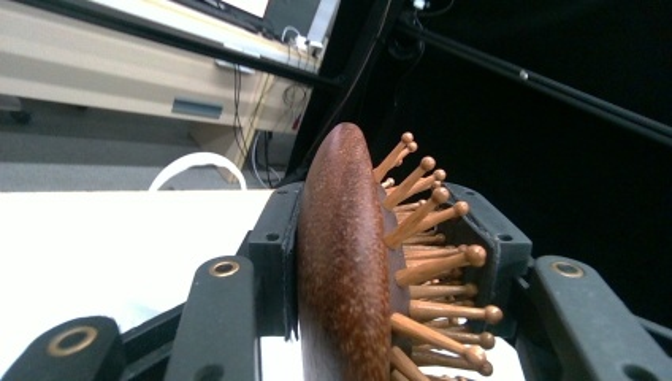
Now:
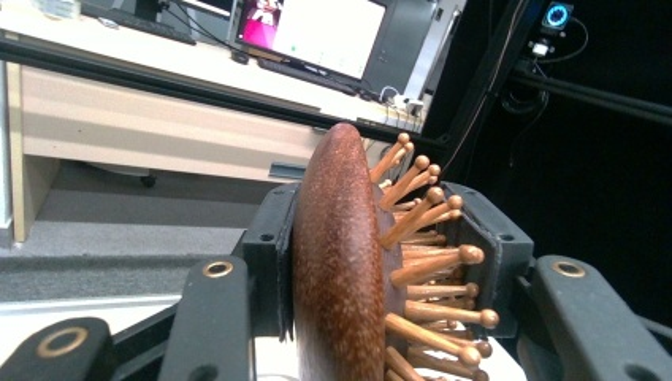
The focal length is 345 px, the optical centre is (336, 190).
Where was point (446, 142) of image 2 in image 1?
[341, 82]
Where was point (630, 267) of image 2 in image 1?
[471, 182]
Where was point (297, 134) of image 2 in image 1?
[200, 68]
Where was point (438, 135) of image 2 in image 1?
[334, 76]
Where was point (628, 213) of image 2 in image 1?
[472, 141]
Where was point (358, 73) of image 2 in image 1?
[261, 12]
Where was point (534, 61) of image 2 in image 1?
[414, 13]
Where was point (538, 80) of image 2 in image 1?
[416, 30]
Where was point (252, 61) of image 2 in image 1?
out of view
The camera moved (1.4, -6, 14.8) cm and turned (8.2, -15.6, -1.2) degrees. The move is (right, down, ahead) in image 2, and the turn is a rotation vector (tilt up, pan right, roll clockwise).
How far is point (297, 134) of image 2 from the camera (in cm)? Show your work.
Match in image 1: (200, 68)
Lens distortion: small
With the camera's turn undone = (200, 68) rotated by (-8.2, 15.6, 1.2) degrees = (305, 126)
Shift in x = 305 - 297 = 8 px, too small to triangulate
Depth: about 136.5 cm
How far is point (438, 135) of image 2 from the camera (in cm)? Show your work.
Match in image 1: (334, 76)
Lens distortion: small
With the camera's turn undone = (334, 76) rotated by (-8.2, 15.6, 1.2) degrees = (431, 127)
Shift in y = 127 - 135 = -8 px, too small to triangulate
Depth: about 129.5 cm
